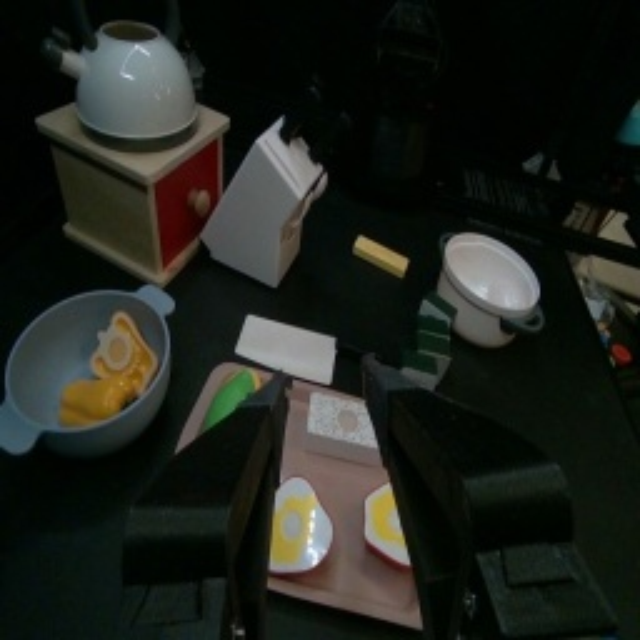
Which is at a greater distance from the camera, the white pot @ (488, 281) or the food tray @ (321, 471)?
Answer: white pot
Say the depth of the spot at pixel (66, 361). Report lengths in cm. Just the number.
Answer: 38.2
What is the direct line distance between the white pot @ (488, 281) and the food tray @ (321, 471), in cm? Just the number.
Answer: 30.9
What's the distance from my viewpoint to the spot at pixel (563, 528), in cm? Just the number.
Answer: 5.7
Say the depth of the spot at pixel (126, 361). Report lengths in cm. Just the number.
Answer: 37.1
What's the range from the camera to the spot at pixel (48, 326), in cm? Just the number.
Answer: 36.8
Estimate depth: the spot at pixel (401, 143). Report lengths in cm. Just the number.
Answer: 65.2
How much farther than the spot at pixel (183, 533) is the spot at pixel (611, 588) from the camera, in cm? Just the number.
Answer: 29.1
